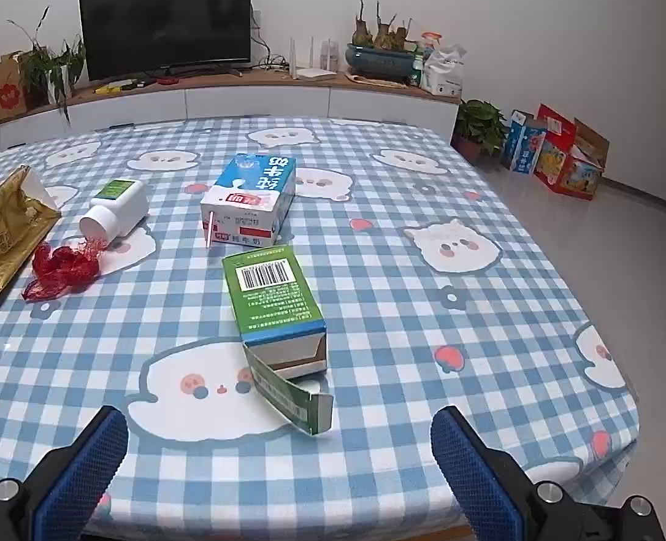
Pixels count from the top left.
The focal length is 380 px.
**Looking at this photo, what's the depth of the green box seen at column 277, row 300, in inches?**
approx. 8.5 in

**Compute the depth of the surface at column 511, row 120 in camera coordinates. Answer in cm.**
approx. 180.8 cm

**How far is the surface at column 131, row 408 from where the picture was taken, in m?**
approx. 0.198 m

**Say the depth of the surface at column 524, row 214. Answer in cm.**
approx. 152.8 cm

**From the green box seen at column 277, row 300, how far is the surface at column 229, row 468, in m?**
approx. 0.100 m

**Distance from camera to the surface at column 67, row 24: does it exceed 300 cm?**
nope

